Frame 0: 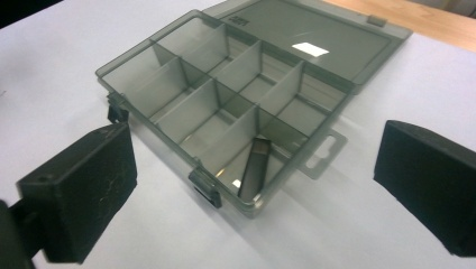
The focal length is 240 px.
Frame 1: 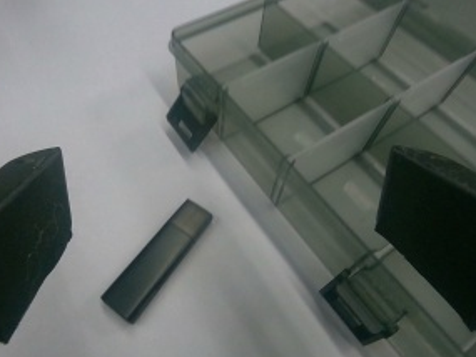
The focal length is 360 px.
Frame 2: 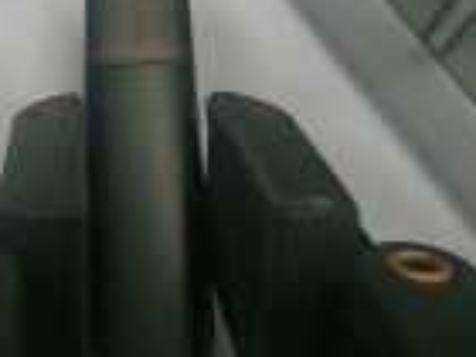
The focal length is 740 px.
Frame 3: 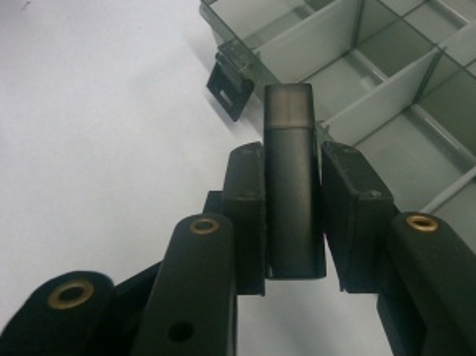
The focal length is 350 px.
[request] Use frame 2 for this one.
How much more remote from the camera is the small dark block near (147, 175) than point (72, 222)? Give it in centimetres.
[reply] 2.1 cm, approximately.
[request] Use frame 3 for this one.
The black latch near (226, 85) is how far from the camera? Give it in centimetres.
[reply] 18.1 cm from the camera.
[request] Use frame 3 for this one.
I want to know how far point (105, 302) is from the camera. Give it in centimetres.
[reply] It's about 6.0 cm away.
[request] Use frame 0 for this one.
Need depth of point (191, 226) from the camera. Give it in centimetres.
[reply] Estimated at 18.0 cm.
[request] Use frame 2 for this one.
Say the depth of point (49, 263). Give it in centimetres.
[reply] That's 7.6 cm.
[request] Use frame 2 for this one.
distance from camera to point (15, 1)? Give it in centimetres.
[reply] About 12.5 cm.
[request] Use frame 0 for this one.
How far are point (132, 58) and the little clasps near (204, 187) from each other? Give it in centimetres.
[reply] 16.1 cm
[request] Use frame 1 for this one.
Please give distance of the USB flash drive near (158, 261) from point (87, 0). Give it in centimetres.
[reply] My estimate is 21.6 cm.
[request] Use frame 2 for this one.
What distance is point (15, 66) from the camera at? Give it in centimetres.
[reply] Point (15, 66) sits about 12.2 cm away.
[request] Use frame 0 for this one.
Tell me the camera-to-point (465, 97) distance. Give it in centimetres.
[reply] Depth: 22.0 cm.
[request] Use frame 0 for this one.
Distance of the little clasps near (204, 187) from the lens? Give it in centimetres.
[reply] The little clasps near (204, 187) sits about 16.5 cm away.
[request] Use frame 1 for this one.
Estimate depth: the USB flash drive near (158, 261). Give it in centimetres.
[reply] The camera is 15.8 cm from the USB flash drive near (158, 261).
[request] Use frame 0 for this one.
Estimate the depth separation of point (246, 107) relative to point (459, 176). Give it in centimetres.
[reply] Point (246, 107) is farther by 13.9 cm.
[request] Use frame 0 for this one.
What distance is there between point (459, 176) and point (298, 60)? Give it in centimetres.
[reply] It's about 17.2 cm.
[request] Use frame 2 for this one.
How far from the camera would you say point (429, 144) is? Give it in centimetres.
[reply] Depth: 12.7 cm.
